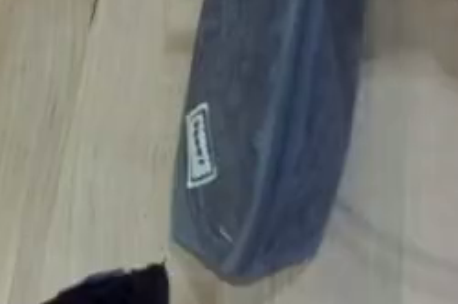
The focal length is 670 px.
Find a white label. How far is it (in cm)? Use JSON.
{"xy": [202, 167], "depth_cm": 30.9}
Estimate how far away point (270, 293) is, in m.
0.336
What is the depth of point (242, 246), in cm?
29.1
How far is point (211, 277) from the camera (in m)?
0.341
